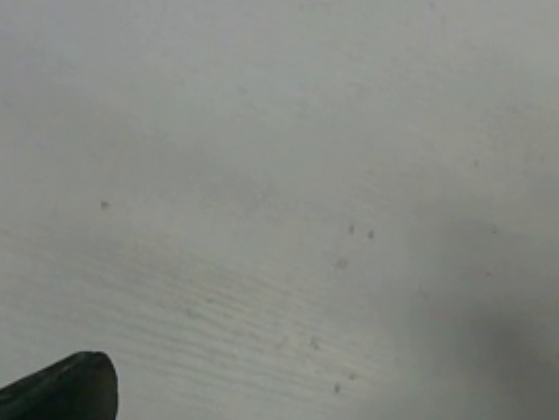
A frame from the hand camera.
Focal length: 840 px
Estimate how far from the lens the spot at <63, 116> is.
approximately 29.3 cm
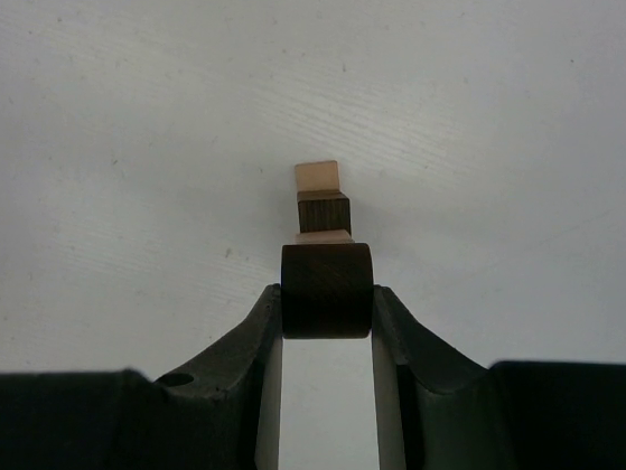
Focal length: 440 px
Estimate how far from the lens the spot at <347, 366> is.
approximately 34.9 cm
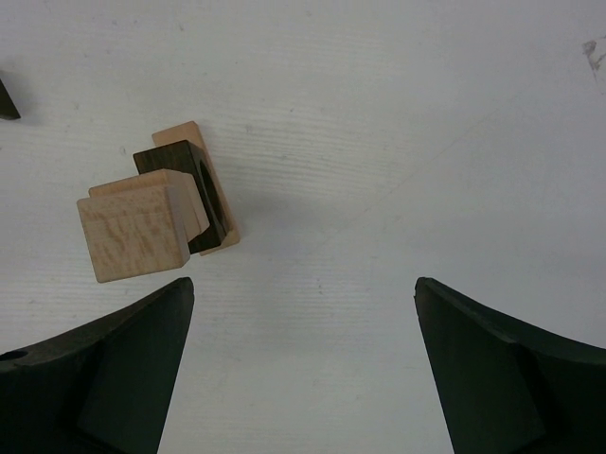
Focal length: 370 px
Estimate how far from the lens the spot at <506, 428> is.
approximately 8.3 cm
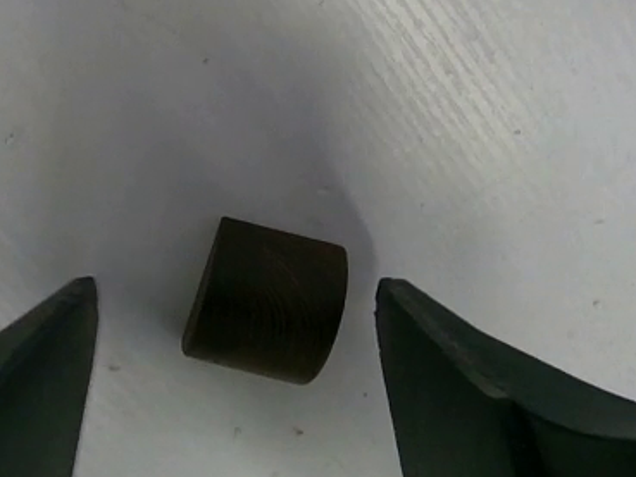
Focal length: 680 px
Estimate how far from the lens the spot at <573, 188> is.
approximately 15.4 cm
